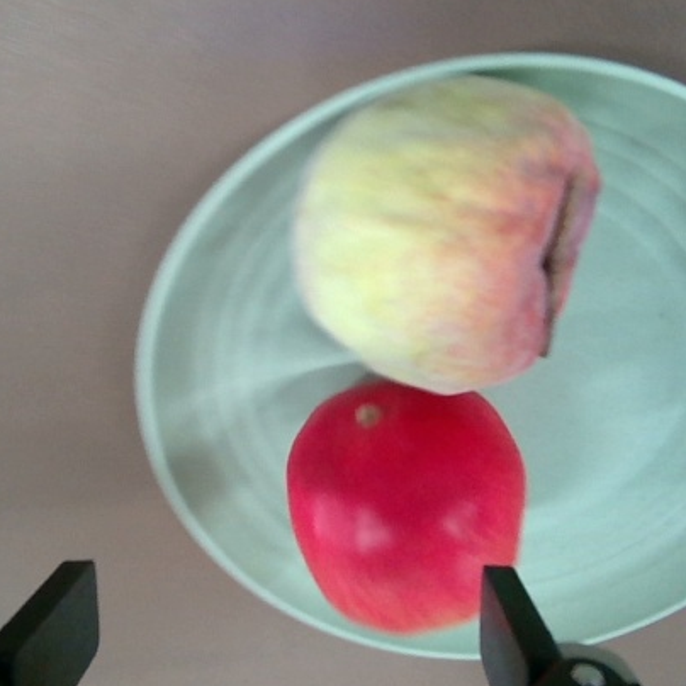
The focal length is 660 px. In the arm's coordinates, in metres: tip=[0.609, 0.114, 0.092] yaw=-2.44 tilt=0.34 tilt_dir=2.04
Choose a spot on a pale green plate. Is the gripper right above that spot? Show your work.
Pale green plate: pixel (680, 418)
Going straight down, the gripper lands at: (302, 537)
Gap right in the picture ~ 0.125 m
Gap up in the picture ~ 0.001 m
Picture right, in the arm's axes = (cos(yaw), sin(yaw)) = (cos(-2.44), sin(-2.44)) = (-0.764, -0.645)
Picture up, in the arm's axes = (-sin(yaw), cos(yaw)) = (0.645, -0.764)
Move = gap right * picture right + gap up * picture up = 0.125 * (-0.764, -0.645) + 0.001 * (0.645, -0.764) = (-0.095, -0.081) m
Goal = tip + move = (0.609, 0.114) + (-0.095, -0.081) = (0.514, 0.033) m
Length of the move = sqrt((-0.095)**2 + (-0.081)**2) = 0.125 m
Lined up (within 0.02 m)? 0.125 >= 0.02, so no
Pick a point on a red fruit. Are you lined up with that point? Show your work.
Red fruit: pixel (408, 477)
Going straight down, the gripper lands at: (302, 537)
Gap right in the picture ~ 0.027 m
Gap up in the picture ~ 0.021 m
Picture right, in the arm's axes = (cos(yaw), sin(yaw)) = (cos(-2.44), sin(-2.44)) = (-0.764, -0.645)
Picture up, in the arm's axes = (-sin(yaw), cos(yaw)) = (0.645, -0.764)
Move = gap right * picture right + gap up * picture up = 0.027 * (-0.764, -0.645) + 0.021 * (0.645, -0.764) = (-0.007, -0.033) m
Goal = tip + move = (0.609, 0.114) + (-0.007, -0.033) = (0.602, 0.081) m
Length of the move = sqrt((-0.007)**2 + (-0.033)**2) = 0.034 m
Lined up (within 0.02 m)? 0.034 >= 0.02, so no
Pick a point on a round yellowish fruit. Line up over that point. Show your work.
Round yellowish fruit: pixel (445, 206)
Going straight down, the gripper lands at: (302, 537)
Gap right in the picture ~ 0.033 m
Gap up in the picture ~ 0.091 m
Picture right, in the arm's axes = (cos(yaw), sin(yaw)) = (cos(-2.44), sin(-2.44)) = (-0.764, -0.645)
Picture up, in the arm's axes = (-sin(yaw), cos(yaw)) = (0.645, -0.764)
Move = gap right * picture right + gap up * picture up = 0.033 * (-0.764, -0.645) + 0.091 * (0.645, -0.764) = (0.033, -0.091) m
Goal = tip + move = (0.609, 0.114) + (0.033, -0.091) = (0.642, 0.023) m
Length of the move = sqrt(0.033**2 + (-0.091)**2) = 0.097 m
Lined up already (within 0.02 m)? 0.097 >= 0.02, so no
